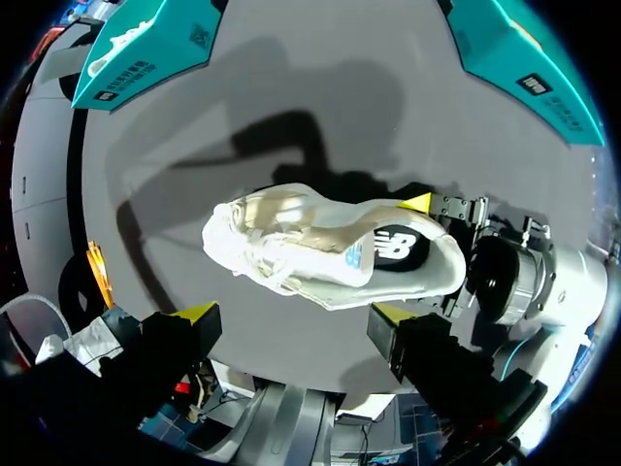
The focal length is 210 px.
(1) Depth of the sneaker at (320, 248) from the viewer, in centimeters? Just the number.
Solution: 15.7
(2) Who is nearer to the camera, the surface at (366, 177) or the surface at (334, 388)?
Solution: surface at (366, 177)
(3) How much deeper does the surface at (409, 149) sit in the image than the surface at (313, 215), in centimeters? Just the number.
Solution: 2.8
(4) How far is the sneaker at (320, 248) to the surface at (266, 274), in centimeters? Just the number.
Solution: 6.4
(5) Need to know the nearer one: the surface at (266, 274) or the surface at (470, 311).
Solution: surface at (266, 274)
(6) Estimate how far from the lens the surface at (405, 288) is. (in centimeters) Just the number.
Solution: 16.7
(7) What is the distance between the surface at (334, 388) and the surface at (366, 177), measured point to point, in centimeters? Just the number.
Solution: 40.7
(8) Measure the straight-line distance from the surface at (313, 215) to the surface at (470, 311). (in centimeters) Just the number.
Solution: 31.1
